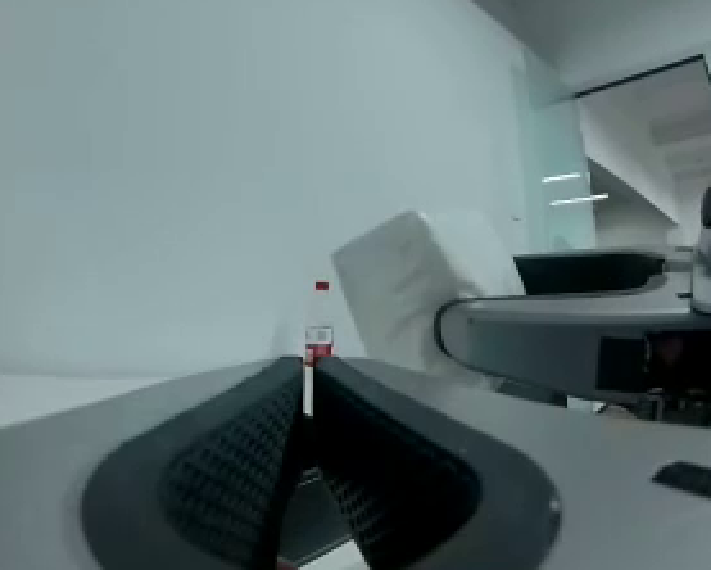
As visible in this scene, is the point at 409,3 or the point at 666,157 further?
the point at 666,157

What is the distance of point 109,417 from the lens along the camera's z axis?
0.074 metres

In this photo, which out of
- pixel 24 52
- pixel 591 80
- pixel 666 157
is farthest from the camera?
pixel 666 157

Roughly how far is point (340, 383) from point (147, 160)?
816 mm

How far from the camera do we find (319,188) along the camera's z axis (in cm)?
103.6

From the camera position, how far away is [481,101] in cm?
162.3

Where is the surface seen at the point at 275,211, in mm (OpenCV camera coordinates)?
(-200, -180, 952)

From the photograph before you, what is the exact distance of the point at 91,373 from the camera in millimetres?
696

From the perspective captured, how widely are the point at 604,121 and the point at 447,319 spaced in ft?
14.703

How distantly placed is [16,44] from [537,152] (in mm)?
2295

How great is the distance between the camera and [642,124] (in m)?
3.986

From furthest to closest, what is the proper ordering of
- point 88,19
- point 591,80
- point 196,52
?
point 591,80 > point 196,52 > point 88,19

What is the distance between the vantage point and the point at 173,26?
718 mm

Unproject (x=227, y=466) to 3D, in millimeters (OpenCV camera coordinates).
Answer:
(-26, 40, 82)

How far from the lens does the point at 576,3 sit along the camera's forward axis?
7.149 ft

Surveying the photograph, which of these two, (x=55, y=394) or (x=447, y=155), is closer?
(x=55, y=394)

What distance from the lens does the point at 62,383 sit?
0.610 metres

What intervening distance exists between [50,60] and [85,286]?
0.485 m

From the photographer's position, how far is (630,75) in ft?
6.854

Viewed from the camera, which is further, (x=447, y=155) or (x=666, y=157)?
(x=666, y=157)

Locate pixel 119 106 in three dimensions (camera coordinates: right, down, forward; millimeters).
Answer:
(-508, -361, 672)

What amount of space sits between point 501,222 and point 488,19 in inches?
44.73

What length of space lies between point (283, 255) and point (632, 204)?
5.402 m
